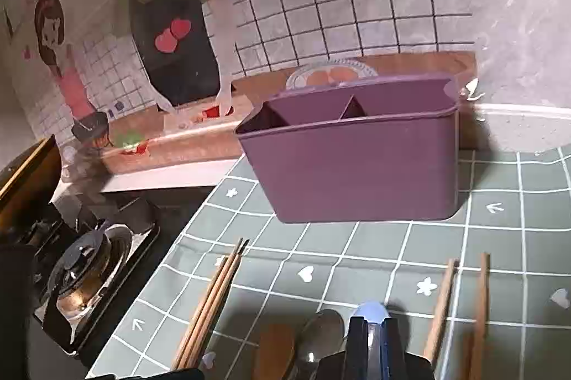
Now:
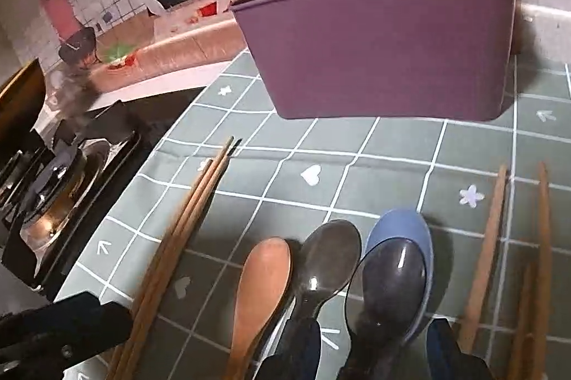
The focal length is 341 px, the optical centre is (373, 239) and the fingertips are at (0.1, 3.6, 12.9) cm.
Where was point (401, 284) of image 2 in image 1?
[371, 357]
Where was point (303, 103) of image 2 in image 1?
[298, 210]
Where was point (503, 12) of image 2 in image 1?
[450, 135]
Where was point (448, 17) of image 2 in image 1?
[406, 144]
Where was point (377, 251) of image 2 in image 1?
[354, 333]
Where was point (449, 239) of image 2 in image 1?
[408, 321]
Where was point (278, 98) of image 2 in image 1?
[277, 206]
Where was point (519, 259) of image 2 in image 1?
[462, 333]
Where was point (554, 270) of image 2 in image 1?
[488, 340]
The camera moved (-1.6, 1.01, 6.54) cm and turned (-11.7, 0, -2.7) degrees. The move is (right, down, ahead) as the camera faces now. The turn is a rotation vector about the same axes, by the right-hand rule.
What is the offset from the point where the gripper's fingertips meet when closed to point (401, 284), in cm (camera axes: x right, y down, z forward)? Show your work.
Same point in image 1: (371, 357)
Lens distortion: small
Without the rotation = (371, 357) rotated by (11.7, 0, 2.7) degrees = (367, 283)
Shift in x = 367 - 401 = -34 px
Pixels from centre = 367 - 373 = -6 px
Depth = (focal length * move right - pixels from centre * move ahead) / shift = (341 * (-1.6) - (-6) * 6.54) / (-34) = (-545.6 - (-39.24)) / (-34) = -506.36 / (-34) = 14.9 cm
Right of the camera = (x - centre x) * depth / focal length = (401 - 373) * 14.9 / 341 = 1.2 cm
Down from the camera = (y - centre y) * depth / focal length = (284 - 239) * 14.9 / 341 = 2.0 cm
Offset = (right, down, depth) - fingertips = (1.2, 2.0, 14.9) - (0.1, 3.6, 12.9) = (1.1, -1.6, 2.0) cm
Between the fingers? no
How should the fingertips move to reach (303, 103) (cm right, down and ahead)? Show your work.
Same point in image 1: (298, 210)
Lens distortion: too large to triangulate
Depth ≈ 24.5 cm
Right of the camera ≈ -5.4 cm
Down from the camera ≈ -10.6 cm
Offset = (right, down, depth) - fingertips = (-5.4, -10.6, 24.5) - (0.1, 3.6, 12.9) = (-5.5, -14.2, 11.6) cm
Between the fingers? no
